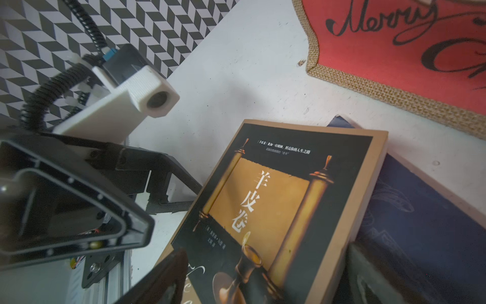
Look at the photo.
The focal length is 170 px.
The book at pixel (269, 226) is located 23 mm from the end effector's fingertips.
